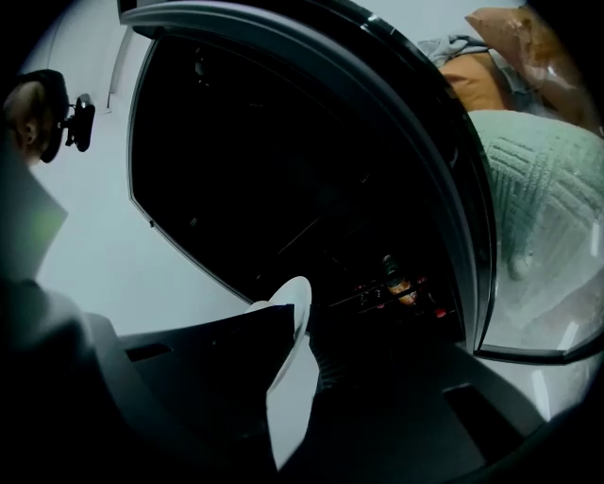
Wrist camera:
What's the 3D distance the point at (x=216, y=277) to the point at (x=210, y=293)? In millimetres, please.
I'd say 73mm.
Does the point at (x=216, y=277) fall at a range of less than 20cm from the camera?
no
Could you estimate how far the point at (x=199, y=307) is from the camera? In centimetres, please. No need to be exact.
It's roughly 45cm from the lens.
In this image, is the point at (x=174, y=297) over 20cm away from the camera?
yes
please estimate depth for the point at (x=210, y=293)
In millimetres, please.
Close to 513mm.
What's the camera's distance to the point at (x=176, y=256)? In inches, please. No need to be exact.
The camera is 19in from the point at (x=176, y=256).
